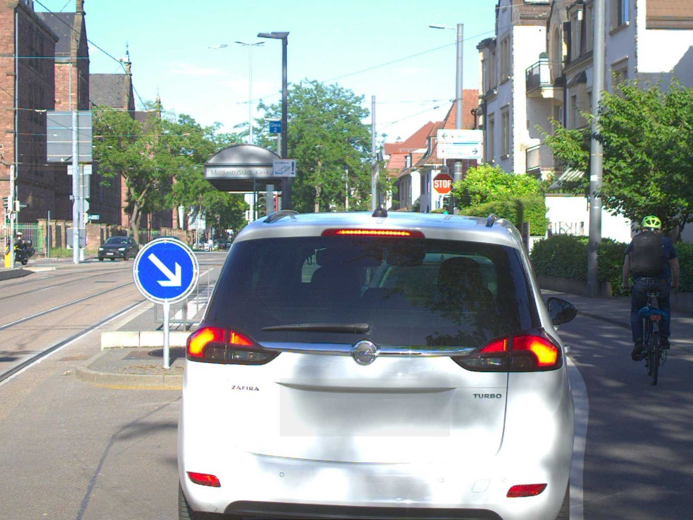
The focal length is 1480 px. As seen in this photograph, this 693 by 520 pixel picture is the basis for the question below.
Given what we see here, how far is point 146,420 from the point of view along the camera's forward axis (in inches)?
475

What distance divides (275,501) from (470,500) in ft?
2.68

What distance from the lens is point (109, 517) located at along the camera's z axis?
26.3 ft

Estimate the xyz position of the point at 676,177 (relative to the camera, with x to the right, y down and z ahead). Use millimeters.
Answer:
(7634, -1906, 34340)

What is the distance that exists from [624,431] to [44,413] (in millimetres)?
4830

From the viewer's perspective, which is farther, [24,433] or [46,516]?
[24,433]

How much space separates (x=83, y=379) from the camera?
603 inches

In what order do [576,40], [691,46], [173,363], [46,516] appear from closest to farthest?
[46,516], [173,363], [691,46], [576,40]

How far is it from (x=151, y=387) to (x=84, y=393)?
2.32ft

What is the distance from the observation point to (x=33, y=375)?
15805 mm

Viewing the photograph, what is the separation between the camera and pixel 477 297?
6.32 m

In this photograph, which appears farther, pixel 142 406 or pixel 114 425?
pixel 142 406

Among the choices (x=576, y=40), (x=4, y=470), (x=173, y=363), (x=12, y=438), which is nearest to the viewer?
(x=4, y=470)

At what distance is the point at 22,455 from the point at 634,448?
178 inches

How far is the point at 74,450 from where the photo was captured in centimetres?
1047

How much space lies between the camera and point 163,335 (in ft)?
58.2

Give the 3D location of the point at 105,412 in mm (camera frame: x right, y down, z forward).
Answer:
(-2040, 1280, 12578)

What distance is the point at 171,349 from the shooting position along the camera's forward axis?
17.5m

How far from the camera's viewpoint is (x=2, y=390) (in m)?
14.5

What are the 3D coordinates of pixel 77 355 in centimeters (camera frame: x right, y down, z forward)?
(-336, 118, 1861)

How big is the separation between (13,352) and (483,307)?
13.6m

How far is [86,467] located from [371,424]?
12.9ft

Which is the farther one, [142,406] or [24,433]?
[142,406]
